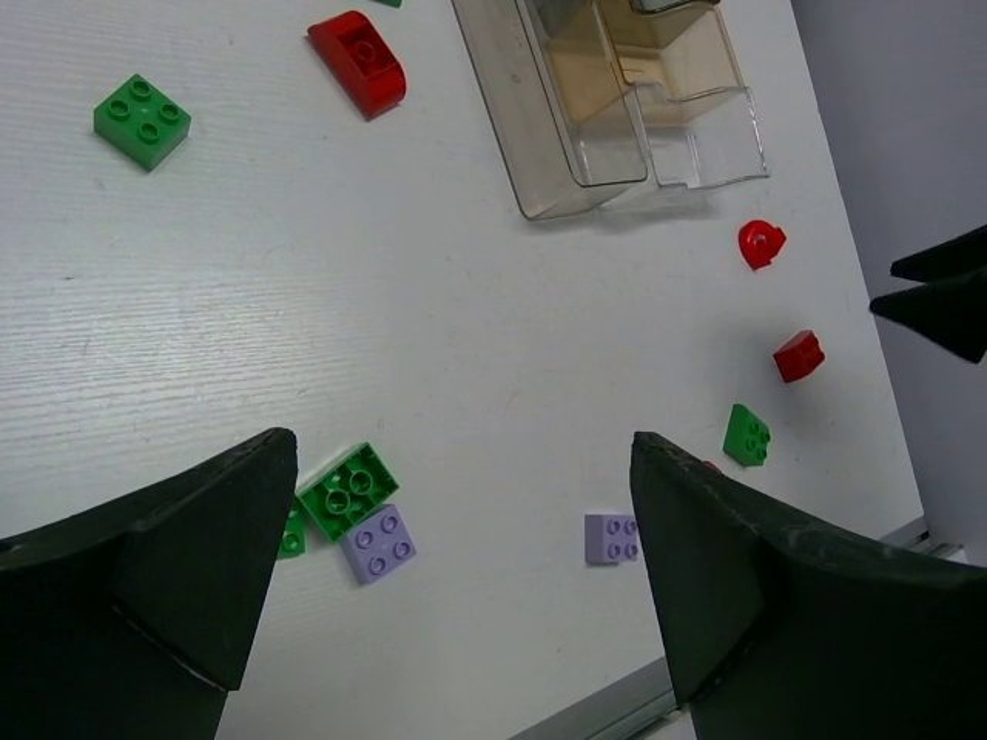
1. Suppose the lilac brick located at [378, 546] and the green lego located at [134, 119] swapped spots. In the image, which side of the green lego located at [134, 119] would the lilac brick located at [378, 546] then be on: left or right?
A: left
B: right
A
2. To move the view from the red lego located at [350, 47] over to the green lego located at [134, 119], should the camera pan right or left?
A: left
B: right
A
